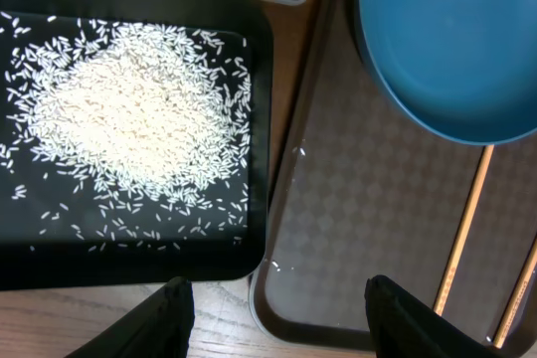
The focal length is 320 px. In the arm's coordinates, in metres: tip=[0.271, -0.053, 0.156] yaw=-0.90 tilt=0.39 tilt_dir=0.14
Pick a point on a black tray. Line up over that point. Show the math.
Black tray: pixel (3, 267)
Spot straight below the gripper: (233, 197)
Error right in the image: about -0.161 m
Error up in the image: about -0.044 m
Image right, in the arm's axes = (cos(yaw), sin(yaw)) = (cos(-0.90), sin(-0.90)) = (0.622, -0.783)
Image up, in the arm's axes = (-sin(yaw), cos(yaw)) = (0.783, 0.622)
Move = error right * image right + error up * image up = -0.161 * (0.622, -0.783) + (-0.044) * (0.783, 0.622) = (-0.135, 0.099) m
Goal = tip + move = (0.271, -0.053) + (-0.135, 0.099) = (0.136, 0.046) m
Distance to move = sqrt((-0.135)^2 + 0.099^2) = 0.167 m
Lined up before moving (within 0.02 m)? 0.167 >= 0.02, so no
